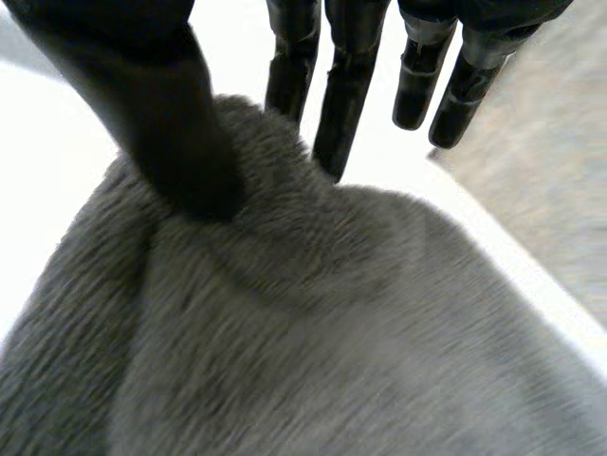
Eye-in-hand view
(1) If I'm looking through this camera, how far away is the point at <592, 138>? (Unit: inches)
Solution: Roughly 23.2 in.
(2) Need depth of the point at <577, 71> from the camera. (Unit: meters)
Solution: Roughly 0.633 m.
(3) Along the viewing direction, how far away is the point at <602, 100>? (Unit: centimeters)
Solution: Roughly 59.0 cm.
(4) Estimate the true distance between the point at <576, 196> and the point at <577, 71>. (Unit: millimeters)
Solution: Roughly 223 mm.
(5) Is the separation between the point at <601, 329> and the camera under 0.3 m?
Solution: No.
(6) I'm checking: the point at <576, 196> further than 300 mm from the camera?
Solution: Yes.
